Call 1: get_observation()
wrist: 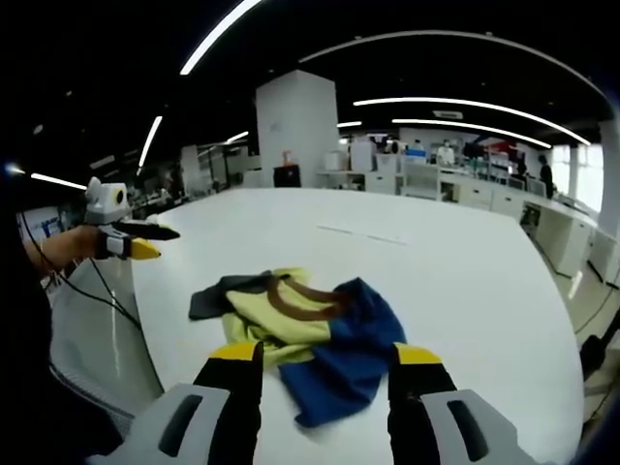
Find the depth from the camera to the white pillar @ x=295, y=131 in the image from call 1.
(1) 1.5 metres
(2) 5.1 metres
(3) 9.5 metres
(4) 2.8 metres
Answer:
(4) 2.8 metres
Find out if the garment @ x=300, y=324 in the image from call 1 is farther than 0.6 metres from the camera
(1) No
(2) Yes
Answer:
(1) No
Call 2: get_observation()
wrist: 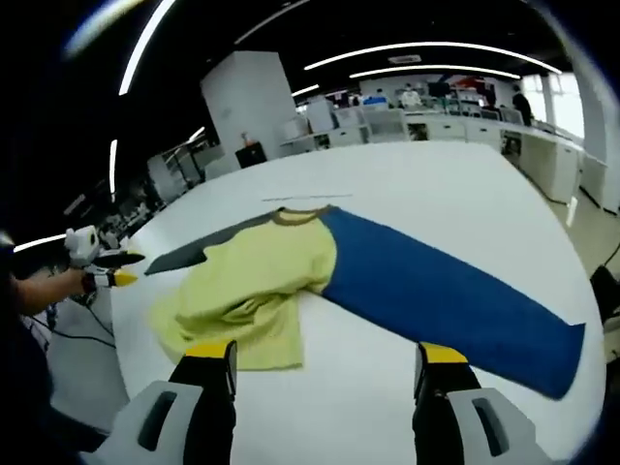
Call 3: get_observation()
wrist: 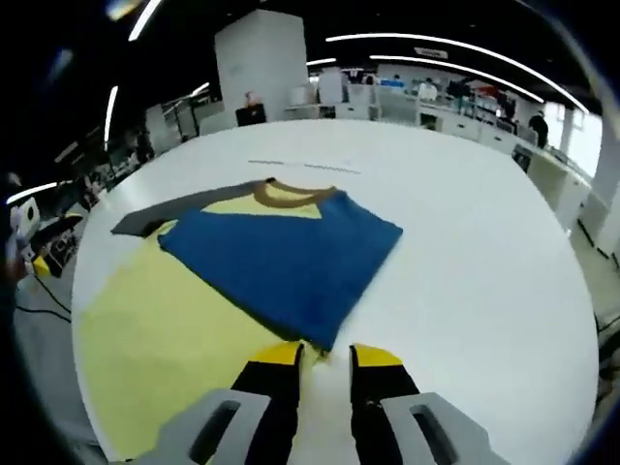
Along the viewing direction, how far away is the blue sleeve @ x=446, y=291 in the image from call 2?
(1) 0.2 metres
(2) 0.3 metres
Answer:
(1) 0.2 metres
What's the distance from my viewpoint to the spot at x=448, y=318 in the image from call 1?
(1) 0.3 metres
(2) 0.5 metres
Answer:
(1) 0.3 metres
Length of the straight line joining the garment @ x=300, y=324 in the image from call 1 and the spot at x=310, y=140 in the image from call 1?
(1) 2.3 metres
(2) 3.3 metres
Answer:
(2) 3.3 metres
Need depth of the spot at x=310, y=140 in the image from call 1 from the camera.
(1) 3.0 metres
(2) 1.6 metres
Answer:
(1) 3.0 metres
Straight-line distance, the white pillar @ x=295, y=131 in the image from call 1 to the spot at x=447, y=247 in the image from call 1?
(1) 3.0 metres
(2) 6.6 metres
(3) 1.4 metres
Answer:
(1) 3.0 metres
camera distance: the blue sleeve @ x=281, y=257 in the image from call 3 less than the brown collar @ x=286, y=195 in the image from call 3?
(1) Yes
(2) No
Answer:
(1) Yes
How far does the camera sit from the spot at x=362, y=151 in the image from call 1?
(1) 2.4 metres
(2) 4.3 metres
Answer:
(1) 2.4 metres
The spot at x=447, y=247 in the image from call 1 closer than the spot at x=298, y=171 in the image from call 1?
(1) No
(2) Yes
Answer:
(2) Yes
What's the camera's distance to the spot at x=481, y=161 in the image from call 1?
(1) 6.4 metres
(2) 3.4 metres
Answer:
(2) 3.4 metres
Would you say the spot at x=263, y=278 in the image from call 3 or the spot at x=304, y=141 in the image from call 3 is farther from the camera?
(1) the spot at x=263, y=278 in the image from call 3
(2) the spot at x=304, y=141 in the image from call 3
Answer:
(2) the spot at x=304, y=141 in the image from call 3
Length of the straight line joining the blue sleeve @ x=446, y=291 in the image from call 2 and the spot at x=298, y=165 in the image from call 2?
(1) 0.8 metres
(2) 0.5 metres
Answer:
(1) 0.8 metres
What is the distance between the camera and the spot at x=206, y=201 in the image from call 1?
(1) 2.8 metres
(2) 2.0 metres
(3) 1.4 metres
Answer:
(3) 1.4 metres
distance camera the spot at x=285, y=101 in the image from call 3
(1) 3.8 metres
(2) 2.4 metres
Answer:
(2) 2.4 metres
